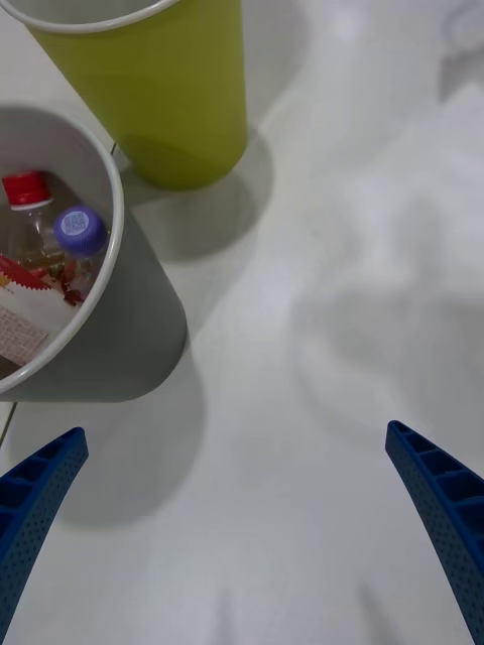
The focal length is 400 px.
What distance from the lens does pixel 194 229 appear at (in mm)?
478

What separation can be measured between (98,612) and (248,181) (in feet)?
1.600

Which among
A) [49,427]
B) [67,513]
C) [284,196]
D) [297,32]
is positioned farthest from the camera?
[297,32]

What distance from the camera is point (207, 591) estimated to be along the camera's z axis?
368mm

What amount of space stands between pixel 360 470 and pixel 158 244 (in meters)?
0.335

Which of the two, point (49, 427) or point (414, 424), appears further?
point (49, 427)

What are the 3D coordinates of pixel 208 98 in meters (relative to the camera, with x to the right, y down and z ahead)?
(-0.031, -0.216, 0.375)

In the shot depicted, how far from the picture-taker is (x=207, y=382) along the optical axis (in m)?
0.424

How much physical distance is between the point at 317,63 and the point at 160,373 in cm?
45.1

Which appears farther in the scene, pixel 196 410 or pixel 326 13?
pixel 326 13

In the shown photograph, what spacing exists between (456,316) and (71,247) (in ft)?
1.202

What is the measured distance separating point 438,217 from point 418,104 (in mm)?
157

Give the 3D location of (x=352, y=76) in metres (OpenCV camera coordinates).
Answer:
(0.144, -0.321, 0.507)

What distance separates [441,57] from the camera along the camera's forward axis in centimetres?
49.5

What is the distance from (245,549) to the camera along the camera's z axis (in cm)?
37.3

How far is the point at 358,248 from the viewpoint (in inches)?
17.33

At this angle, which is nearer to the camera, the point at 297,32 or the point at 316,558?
the point at 316,558

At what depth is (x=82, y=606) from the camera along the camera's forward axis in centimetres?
38.1

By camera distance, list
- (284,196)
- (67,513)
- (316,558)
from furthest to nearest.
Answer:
(284,196) → (67,513) → (316,558)

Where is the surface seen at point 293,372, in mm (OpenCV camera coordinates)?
(56, 50, 413)

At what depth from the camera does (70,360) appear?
239 millimetres

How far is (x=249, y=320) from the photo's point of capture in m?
0.436

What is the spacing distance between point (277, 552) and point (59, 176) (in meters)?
0.379
